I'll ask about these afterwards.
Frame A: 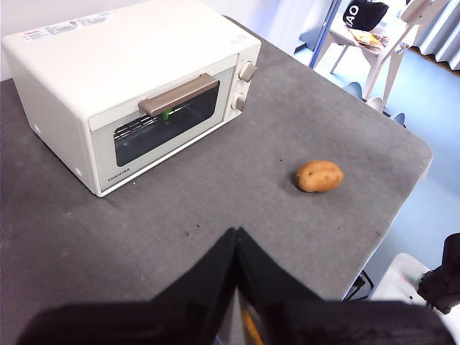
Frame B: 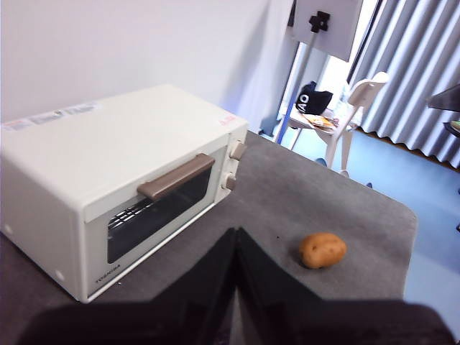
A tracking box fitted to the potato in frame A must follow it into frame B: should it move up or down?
down
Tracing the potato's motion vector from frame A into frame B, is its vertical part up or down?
down
